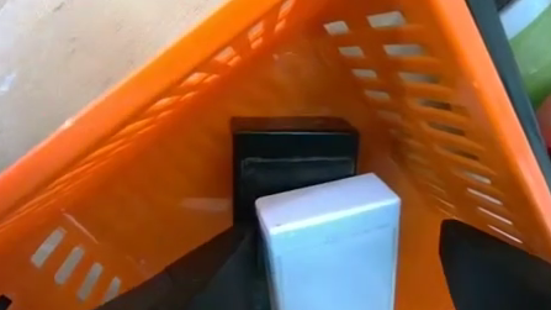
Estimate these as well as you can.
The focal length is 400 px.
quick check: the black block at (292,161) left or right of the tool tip Confirmed: left.
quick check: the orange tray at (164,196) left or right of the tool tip Confirmed: left.
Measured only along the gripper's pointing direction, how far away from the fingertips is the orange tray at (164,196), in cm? About 1.4 centimetres, forward only.
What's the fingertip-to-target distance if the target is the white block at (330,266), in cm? Approximately 1.4 centimetres.
